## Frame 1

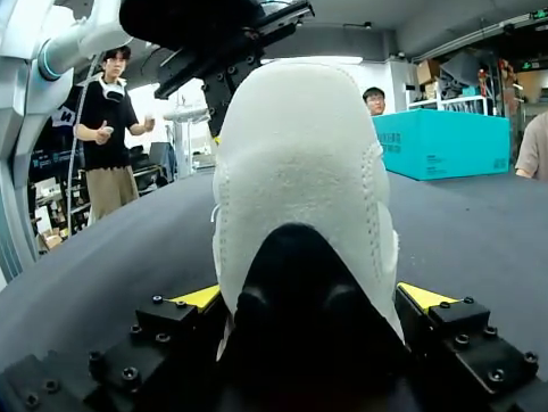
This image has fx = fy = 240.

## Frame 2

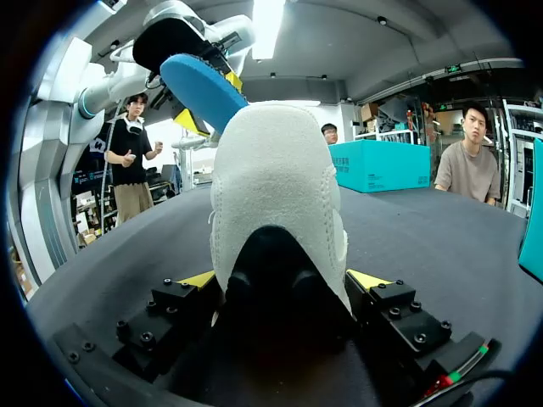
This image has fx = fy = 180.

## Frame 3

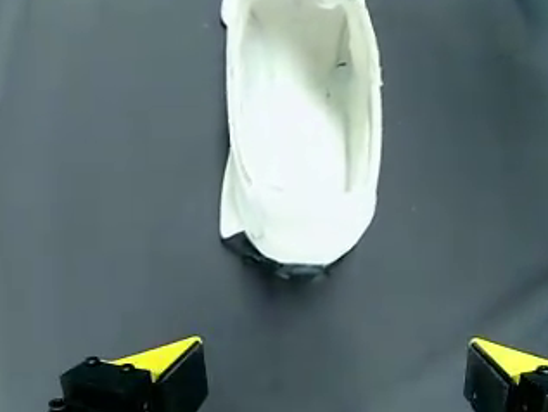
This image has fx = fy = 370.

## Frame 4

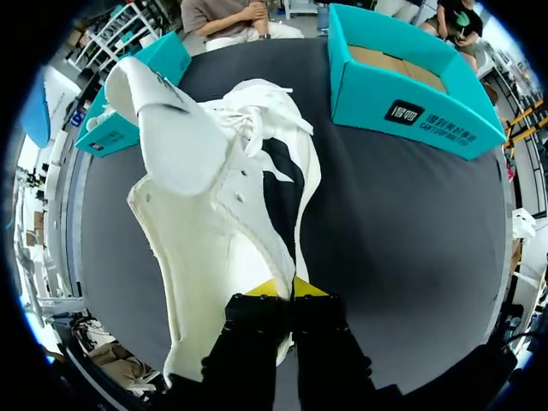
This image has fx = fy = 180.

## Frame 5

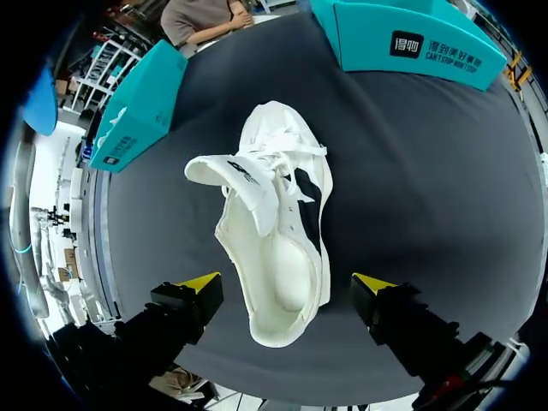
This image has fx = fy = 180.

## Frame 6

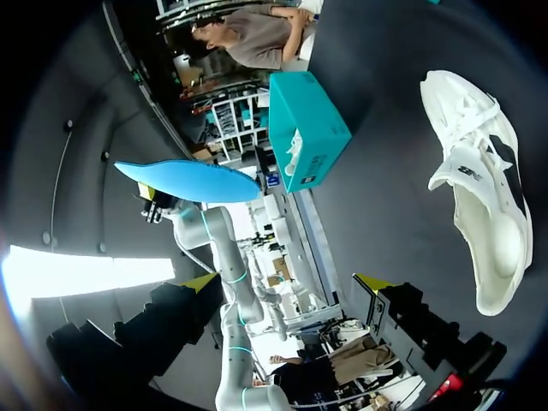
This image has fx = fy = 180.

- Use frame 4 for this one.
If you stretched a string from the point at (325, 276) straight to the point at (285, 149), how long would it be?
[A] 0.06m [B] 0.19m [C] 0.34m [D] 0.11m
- B
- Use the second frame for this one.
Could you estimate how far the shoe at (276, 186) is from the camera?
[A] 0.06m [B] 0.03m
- A
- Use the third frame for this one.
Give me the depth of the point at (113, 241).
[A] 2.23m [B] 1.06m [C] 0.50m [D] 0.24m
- D
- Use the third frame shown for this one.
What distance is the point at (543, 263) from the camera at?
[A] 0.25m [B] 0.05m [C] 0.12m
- A
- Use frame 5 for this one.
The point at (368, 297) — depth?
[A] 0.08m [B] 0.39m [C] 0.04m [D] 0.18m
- A
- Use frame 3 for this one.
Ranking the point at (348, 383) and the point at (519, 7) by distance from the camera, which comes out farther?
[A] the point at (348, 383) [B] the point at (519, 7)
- B
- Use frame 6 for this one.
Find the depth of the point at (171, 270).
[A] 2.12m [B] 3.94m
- A
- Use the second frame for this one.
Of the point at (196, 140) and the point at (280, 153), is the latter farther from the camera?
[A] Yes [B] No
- B
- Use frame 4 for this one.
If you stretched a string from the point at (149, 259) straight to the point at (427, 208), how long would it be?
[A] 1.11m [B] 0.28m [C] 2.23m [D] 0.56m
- D
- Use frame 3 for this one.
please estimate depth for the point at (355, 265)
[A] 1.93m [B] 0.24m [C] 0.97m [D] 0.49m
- B
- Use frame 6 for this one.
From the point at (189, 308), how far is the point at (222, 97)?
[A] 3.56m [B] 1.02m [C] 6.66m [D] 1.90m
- A
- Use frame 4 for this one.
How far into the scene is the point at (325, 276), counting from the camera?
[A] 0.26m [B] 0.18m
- A
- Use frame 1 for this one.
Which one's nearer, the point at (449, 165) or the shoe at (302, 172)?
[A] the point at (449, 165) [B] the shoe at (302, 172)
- B
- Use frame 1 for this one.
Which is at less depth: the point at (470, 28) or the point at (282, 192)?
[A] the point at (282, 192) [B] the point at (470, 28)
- A
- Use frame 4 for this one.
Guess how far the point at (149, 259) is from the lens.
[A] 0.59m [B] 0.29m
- B
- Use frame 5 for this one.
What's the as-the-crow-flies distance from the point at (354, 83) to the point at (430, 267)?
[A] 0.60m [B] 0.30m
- B
